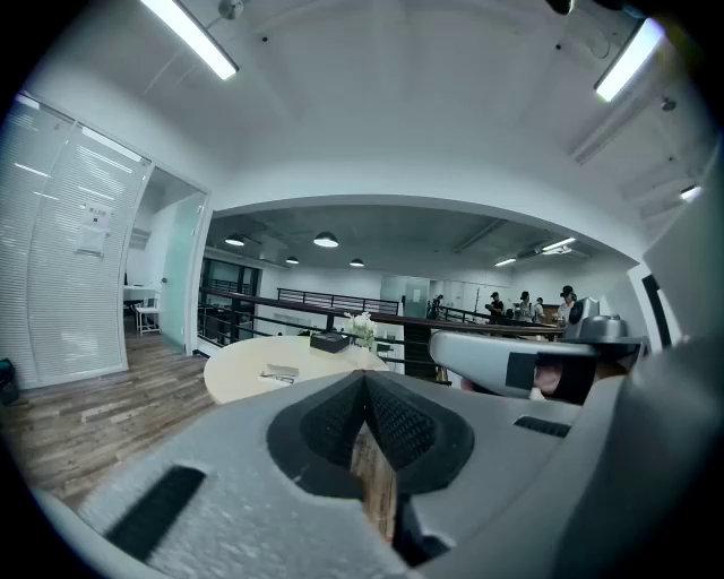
**camera distance: pixel x=350, y=190 less than the point at x=279, y=372? Return a boolean.**
false

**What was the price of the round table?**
The price of the round table cannot be determined from the photo.

**I want to know how far the tabletop at x=243, y=368 is from the camera.**
~0.68 m

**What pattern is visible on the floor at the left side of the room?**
The floor has a wood-plank pattern in mixed brown and grey tones.

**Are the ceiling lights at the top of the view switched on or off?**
Switched on

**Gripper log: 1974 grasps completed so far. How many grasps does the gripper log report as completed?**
The gripper log reports 1974 completed grasps.

